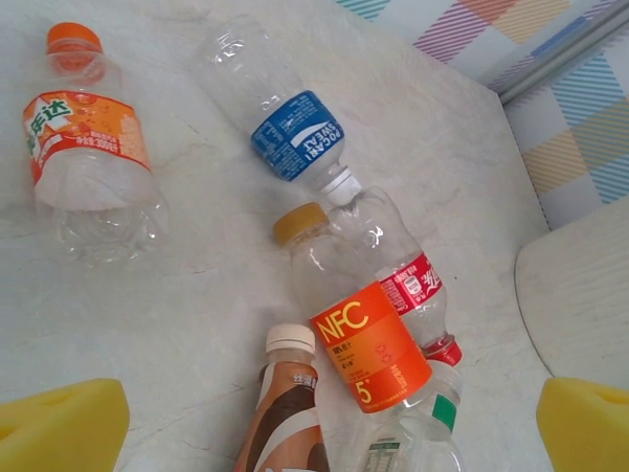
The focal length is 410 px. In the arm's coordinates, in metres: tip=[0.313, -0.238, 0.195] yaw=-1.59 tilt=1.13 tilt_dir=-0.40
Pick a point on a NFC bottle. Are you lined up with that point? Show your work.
NFC bottle: pixel (372, 349)
Spot straight below the gripper: (122, 449)
Error right in the image ≈ 0.125 m
Error up in the image ≈ 0.061 m
Image right, in the arm's axes = (cos(yaw), sin(yaw)) = (cos(-1.59), sin(-1.59)) = (-0.019, -1.000)
Image up, in the arm's axes = (-sin(yaw), cos(yaw)) = (1.000, -0.019)
Move = error right × image right + error up × image up = 0.125 × (-0.019, -1.000) + 0.061 × (1.000, -0.019) = (0.059, -0.126) m
Target = tip + move = (0.313, -0.238) + (0.059, -0.126) = (0.372, -0.364) m
Distance to move = √(0.059² + (-0.126)²) = 0.139 m
Lined up (within 0.02 m)? 0.139 ≥ 0.02, so no
